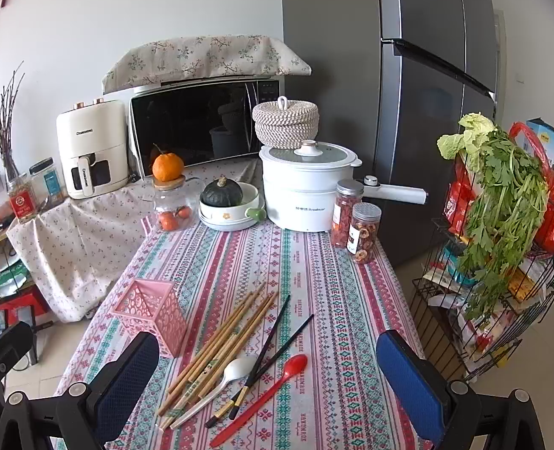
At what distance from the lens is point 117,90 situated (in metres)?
0.49

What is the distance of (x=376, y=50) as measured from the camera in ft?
1.88

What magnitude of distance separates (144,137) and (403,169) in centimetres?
73.8

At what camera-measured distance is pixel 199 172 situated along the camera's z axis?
31.26 inches

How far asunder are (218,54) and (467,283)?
82.4cm

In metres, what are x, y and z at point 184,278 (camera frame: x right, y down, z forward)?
(-0.186, 0.104, 0.494)

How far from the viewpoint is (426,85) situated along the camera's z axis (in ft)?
1.95

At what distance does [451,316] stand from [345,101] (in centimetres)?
67.9

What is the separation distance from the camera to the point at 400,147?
65.6cm

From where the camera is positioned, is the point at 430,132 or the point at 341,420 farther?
the point at 430,132

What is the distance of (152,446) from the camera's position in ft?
0.69

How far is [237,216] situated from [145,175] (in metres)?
0.32

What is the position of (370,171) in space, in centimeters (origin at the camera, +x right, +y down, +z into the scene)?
(28.3, -16.9, 75.1)

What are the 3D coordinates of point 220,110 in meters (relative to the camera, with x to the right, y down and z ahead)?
(-0.162, -0.343, 0.707)

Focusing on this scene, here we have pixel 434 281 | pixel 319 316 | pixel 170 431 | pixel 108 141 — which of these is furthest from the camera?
pixel 108 141

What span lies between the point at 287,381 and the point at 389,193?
19.74 inches

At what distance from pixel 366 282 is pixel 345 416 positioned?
27.4 centimetres

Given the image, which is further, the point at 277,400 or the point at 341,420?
the point at 277,400

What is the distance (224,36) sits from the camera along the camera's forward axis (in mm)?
584

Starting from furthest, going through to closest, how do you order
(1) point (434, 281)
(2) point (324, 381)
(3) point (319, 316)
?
(1) point (434, 281) → (3) point (319, 316) → (2) point (324, 381)

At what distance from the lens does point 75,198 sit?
646 millimetres

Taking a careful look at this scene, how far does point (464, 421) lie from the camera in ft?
0.14

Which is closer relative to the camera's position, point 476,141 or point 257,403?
point 257,403
